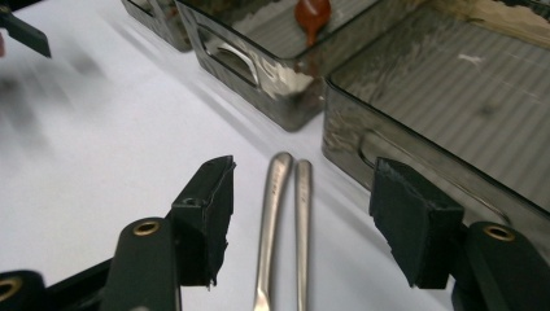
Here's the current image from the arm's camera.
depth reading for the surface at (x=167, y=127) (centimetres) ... 26.3
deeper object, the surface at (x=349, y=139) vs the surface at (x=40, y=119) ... surface at (x=40, y=119)
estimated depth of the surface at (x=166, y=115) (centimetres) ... 27.2
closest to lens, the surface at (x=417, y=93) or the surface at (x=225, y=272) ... surface at (x=225, y=272)
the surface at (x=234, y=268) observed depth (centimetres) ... 18.6
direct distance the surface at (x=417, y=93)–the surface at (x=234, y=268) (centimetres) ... 21.6
